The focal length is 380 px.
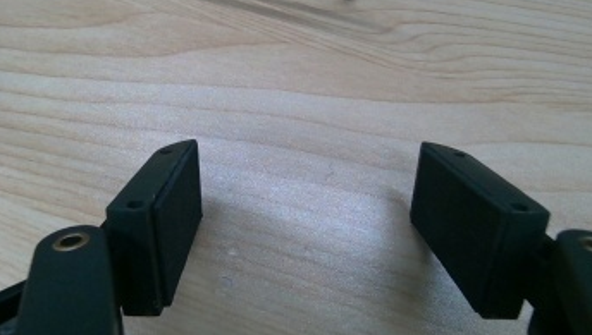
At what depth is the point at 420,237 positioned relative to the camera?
10.7 centimetres

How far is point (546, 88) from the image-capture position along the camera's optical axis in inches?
5.26

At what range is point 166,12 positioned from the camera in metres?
0.142

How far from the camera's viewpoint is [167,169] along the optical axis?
0.076 m

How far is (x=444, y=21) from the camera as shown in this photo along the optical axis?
5.77 inches

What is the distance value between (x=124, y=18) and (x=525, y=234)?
0.482 ft

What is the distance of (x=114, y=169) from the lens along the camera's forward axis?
0.363 feet

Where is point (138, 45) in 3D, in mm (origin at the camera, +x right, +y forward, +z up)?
(-58, 134, 45)

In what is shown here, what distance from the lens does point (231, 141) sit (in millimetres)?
117

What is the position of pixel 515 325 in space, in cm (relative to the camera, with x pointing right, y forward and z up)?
(5.2, 9.3, -3.8)

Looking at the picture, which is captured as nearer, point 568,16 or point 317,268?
point 317,268

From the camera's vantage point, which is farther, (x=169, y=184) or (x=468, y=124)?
(x=468, y=124)

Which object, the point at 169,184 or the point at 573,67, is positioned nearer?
the point at 169,184

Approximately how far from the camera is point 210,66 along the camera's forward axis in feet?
0.429

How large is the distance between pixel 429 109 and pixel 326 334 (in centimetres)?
7.8

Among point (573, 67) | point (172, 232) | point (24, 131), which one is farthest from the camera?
point (573, 67)

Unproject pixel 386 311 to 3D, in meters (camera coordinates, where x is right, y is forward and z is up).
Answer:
(0.023, 0.097, -0.036)

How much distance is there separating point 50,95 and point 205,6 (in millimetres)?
66

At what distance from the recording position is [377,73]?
5.22 inches

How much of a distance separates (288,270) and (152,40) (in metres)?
0.097

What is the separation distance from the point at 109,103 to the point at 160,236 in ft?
0.246

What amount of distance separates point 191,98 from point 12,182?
59 mm

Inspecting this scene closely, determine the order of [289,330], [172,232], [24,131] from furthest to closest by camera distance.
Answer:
[24,131] > [289,330] > [172,232]
